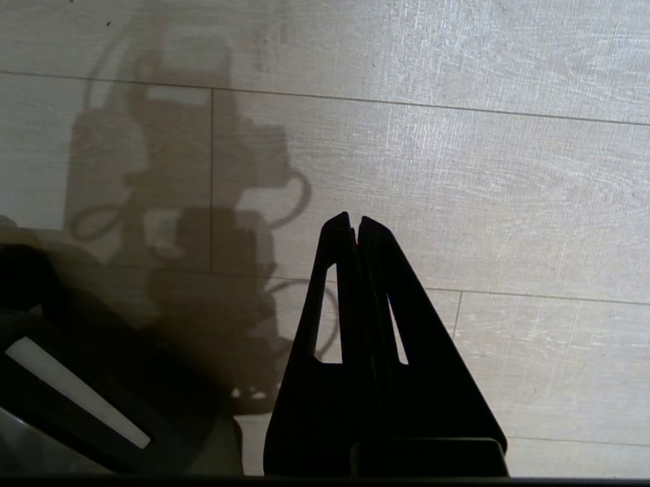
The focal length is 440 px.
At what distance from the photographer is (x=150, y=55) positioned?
428 millimetres

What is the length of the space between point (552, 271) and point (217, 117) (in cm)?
40.4

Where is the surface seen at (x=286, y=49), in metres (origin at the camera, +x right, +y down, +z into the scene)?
(-0.038, -0.190, 0.426)

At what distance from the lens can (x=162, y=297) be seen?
19.86 inches

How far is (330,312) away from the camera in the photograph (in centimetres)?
49.9

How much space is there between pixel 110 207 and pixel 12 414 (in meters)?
0.265

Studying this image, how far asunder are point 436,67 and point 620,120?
0.650 feet

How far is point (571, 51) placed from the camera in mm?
426

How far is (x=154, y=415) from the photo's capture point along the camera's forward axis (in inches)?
13.47

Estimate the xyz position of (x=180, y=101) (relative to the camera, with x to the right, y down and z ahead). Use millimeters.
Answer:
(-146, -144, 441)

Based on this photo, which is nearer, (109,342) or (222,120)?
(222,120)

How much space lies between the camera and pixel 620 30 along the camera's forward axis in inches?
16.55

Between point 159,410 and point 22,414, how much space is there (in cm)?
11.1

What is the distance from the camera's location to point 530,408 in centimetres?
55.0

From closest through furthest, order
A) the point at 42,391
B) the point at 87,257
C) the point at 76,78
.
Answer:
the point at 42,391, the point at 76,78, the point at 87,257

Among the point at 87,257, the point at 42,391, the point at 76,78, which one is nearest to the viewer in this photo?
the point at 42,391

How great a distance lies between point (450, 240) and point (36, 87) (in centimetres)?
45.8

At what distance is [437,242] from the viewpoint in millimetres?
483

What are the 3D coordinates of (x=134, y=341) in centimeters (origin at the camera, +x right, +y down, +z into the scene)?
(-22.8, 11.7, 52.1)

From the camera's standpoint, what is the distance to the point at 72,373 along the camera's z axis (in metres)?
0.307

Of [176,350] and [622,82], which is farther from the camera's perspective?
[176,350]

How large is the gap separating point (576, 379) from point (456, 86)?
385 millimetres
